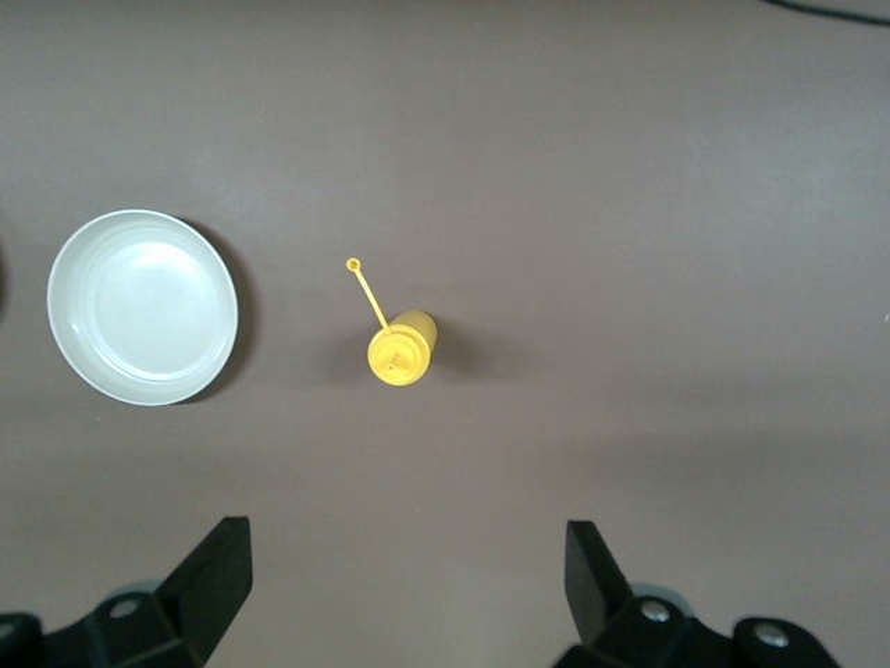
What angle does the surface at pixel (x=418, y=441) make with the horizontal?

0 deg

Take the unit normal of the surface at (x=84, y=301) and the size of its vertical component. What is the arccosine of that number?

20 deg

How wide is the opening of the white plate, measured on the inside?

19 cm

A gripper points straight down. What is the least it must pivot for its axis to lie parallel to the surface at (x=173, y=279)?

89 deg

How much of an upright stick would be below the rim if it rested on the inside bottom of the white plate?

2 cm

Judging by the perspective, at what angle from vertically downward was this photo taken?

8 deg

